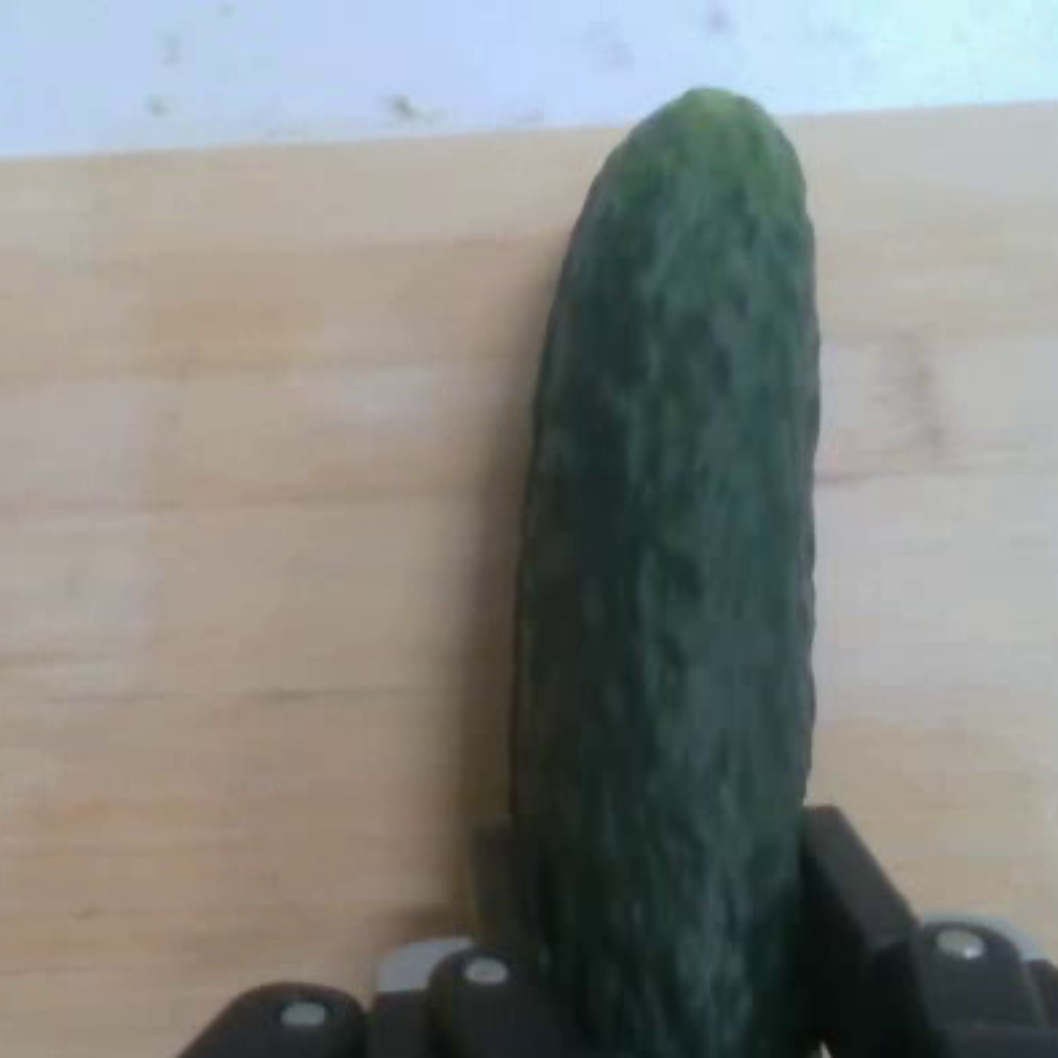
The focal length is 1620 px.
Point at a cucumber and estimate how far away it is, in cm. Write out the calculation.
Position in the image: (662, 743)
Edges: (514, 627), (812, 626)
Span in the image = √((812 - 514)² + (627 - 626)²) = 298 px
Real span ≈ 3.3 cm
Distance from the camera = focal length × real span / span in the image = 1620 × 3.3 / 298 = 17.9 cm
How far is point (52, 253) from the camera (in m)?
0.271
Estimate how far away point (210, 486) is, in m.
0.251
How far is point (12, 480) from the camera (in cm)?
25.3
